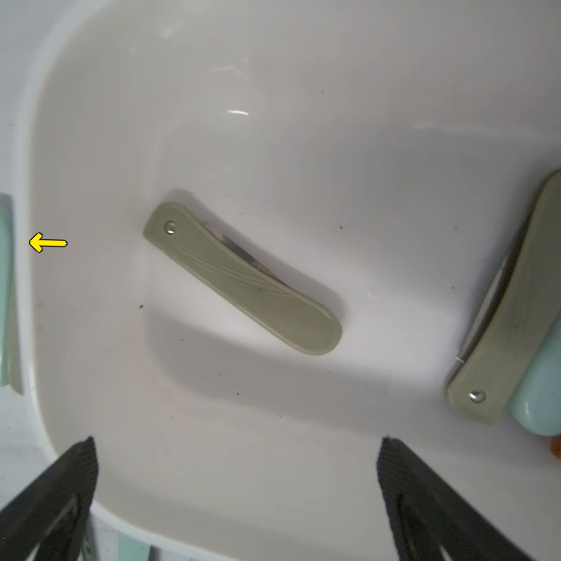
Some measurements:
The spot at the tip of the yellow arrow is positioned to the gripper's left.
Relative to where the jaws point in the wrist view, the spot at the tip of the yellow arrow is 5.3 centimeters up.
